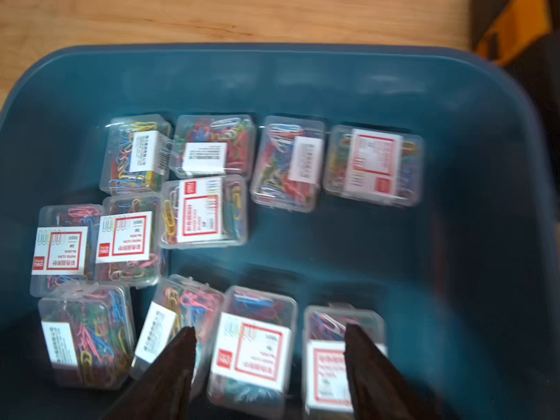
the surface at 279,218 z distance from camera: 7.8 inches
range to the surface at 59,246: 7.2 inches
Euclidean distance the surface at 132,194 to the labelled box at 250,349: 5.7 inches
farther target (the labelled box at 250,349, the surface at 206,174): the surface at 206,174
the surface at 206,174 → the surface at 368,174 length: 5.0 inches
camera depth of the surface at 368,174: 6.9 inches
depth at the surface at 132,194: 7.5 inches
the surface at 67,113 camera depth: 7.7 inches
